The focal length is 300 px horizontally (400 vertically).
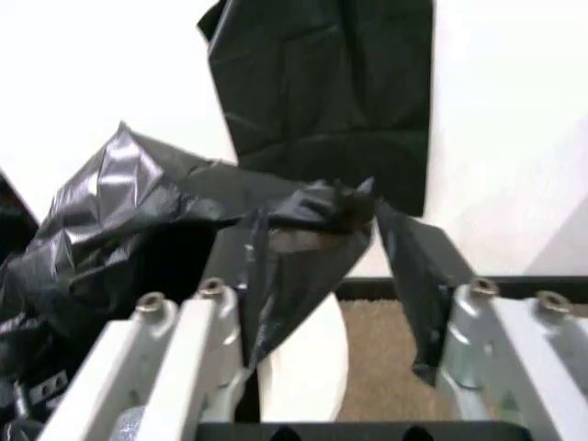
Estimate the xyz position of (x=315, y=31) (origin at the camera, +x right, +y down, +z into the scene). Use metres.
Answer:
(0.034, -0.185, 0.386)

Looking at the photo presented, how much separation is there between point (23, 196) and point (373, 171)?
0.822 m

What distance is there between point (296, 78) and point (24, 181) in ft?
2.276

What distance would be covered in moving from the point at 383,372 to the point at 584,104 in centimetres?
43.8

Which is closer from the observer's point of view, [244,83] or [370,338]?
[244,83]

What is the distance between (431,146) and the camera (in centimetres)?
47.1

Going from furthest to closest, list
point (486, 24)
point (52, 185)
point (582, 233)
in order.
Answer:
point (52, 185)
point (582, 233)
point (486, 24)

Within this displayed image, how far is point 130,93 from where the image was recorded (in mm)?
524

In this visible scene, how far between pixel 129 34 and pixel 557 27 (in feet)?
1.959

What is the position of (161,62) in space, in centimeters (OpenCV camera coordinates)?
(-20.9, -19.5, 48.6)

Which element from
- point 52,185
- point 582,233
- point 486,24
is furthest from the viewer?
point 52,185

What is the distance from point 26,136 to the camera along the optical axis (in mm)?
621

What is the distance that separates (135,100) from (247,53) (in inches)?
9.60

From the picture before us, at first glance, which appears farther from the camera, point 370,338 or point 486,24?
point 370,338

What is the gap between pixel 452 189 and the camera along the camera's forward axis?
0.502 metres

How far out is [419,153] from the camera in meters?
0.436

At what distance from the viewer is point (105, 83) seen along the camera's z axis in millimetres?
523

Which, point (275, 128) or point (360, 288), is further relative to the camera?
point (360, 288)

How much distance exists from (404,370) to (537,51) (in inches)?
17.06

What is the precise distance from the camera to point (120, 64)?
1.641 ft

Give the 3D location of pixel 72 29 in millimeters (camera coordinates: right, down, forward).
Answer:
(-355, -235, 485)

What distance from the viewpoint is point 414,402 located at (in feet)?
1.740

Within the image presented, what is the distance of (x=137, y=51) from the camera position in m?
0.483
